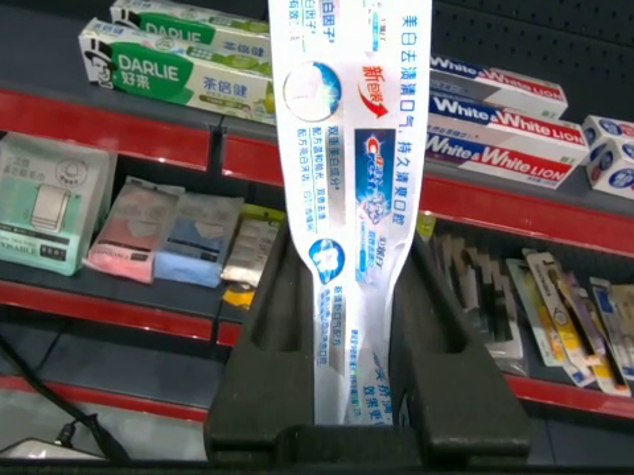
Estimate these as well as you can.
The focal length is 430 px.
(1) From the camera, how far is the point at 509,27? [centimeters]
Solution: 60.0 cm.
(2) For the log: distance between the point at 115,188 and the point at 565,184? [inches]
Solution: 30.3 in.
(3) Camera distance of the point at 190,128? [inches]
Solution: 16.5 in.
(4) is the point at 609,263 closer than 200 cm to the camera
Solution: Yes.
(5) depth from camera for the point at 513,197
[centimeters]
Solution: 44.5 cm.
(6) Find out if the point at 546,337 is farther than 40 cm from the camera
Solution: Yes.
